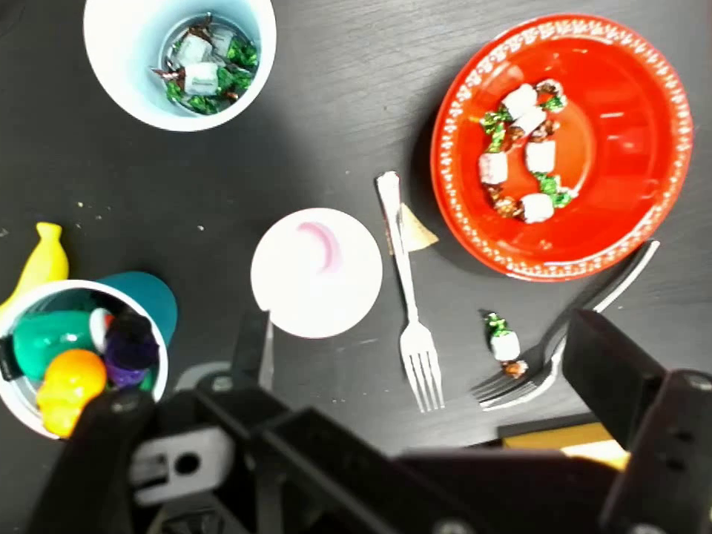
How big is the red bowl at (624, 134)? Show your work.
Actual size ≈ 17.6 cm
Edges: (473, 254), (646, 42)
Size in pixels = √((646 - 473)² + (254 - 42)²) = 274 px
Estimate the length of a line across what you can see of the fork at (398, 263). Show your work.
Actual size ≈ 19.9 cm
Edges: (380, 175), (430, 409)
Size in pixels = √((430 - 380)² + (409 - 175)²) = 239 px
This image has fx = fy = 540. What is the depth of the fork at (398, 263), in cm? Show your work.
Distance from the camera = focal length × actual size / size in pixels = 540 × 19.9 / 239 = 45.0 cm
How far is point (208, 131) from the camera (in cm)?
40.1
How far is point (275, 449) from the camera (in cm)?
8.9
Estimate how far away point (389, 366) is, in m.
0.446
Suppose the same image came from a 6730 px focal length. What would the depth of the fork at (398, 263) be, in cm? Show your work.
Distance from the camera = focal length × actual size / size in pixels = 6730 × 19.9 / 239 = 560.4 cm
